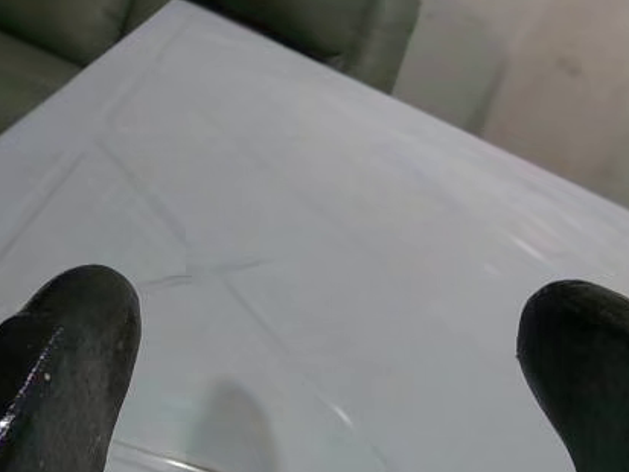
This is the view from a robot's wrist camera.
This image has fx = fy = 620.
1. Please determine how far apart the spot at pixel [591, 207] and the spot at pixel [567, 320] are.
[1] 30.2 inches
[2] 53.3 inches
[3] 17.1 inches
[1]
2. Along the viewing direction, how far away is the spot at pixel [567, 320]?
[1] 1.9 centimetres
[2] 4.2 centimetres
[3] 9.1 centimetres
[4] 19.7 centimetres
[3]
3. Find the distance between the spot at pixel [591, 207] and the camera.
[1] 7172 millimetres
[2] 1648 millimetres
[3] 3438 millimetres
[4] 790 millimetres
[4]
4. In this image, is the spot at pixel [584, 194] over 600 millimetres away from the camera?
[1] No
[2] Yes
[2]
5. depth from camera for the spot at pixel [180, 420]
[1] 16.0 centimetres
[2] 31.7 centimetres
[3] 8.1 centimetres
[1]
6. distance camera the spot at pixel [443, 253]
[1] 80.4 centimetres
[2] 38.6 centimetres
[2]
